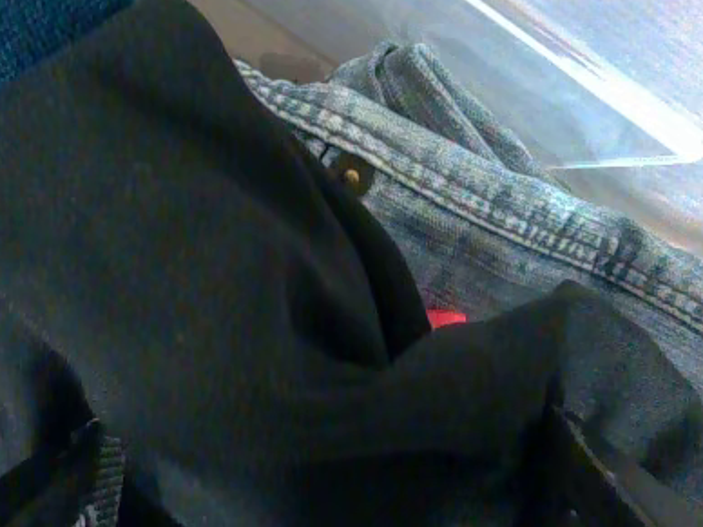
Prompt: which way in the cam pic up or down so the jaws face the black garment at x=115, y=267
Response: Move the hand up.

Prompt: Find the left/right offset of the black garment relative to the tips of the gripper.
Response: Should be 2.8 centimetres left.

Prompt: How much more must the gripper move forward for its fingers to be level with the black garment?
Response: Roughly 0.6 centimetres.

